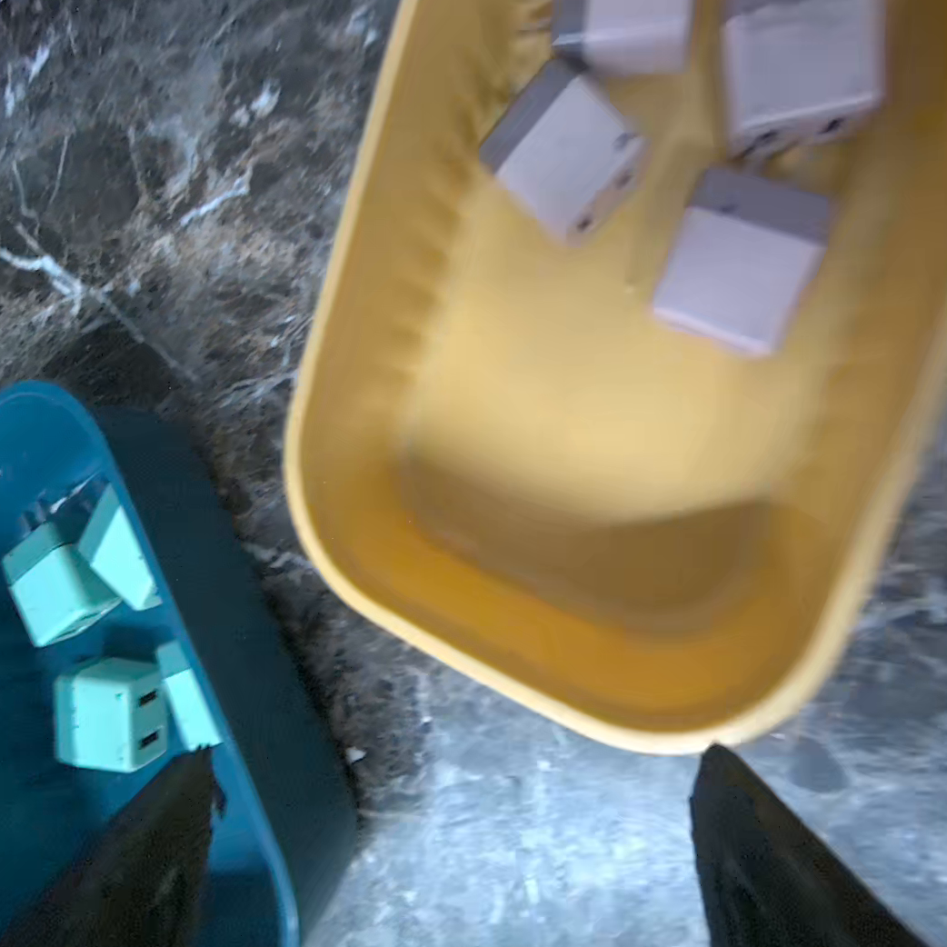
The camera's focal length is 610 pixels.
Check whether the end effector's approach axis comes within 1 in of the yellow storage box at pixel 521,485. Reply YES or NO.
NO.
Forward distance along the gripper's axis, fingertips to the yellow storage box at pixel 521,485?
About 14.0 cm.
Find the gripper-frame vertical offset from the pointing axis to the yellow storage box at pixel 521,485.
Down: 3.8 cm.
